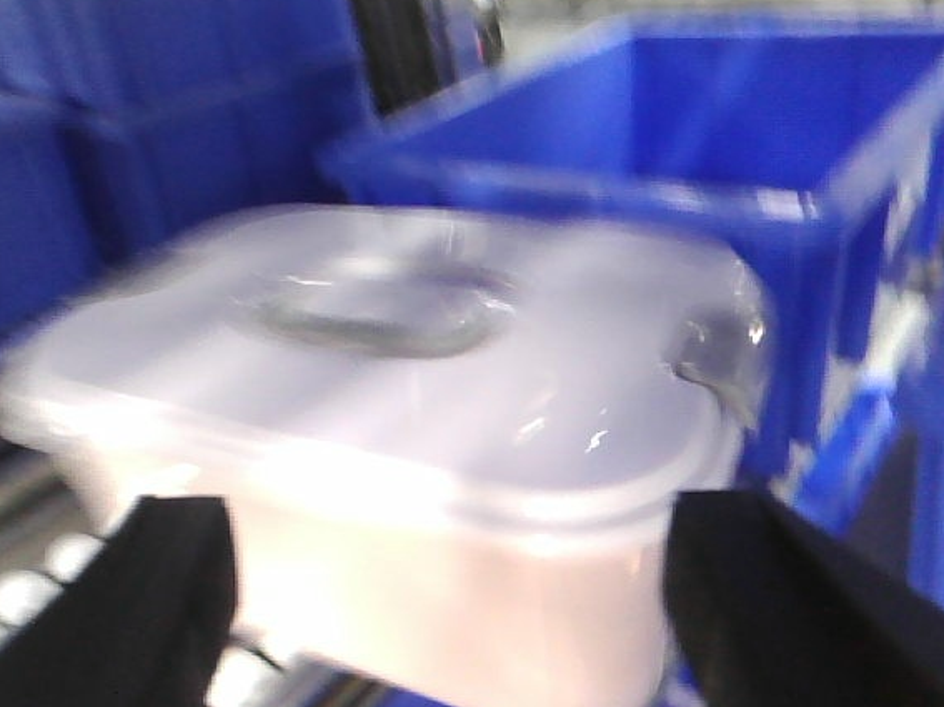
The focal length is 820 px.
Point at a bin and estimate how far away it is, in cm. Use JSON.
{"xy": [405, 400], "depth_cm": 29.6}
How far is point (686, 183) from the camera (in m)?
0.855
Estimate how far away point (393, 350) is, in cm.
32.9
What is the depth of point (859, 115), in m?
0.736
